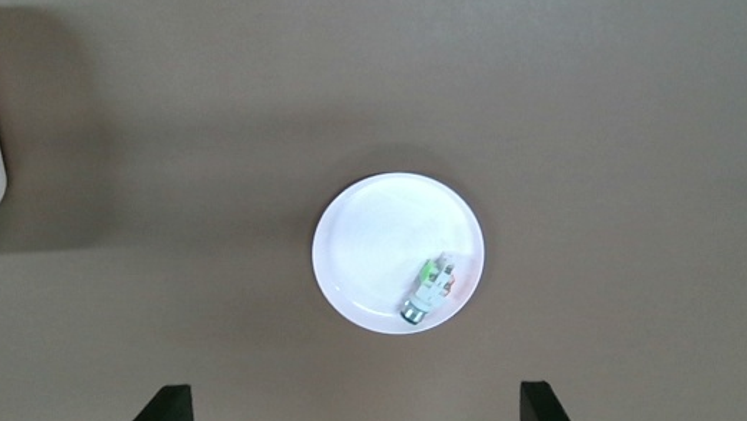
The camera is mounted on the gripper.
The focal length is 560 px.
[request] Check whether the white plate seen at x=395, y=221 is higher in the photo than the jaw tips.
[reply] yes
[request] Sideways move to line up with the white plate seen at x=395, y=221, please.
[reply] right: 0.7 inches
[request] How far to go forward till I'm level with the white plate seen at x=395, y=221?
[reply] 17.1 inches
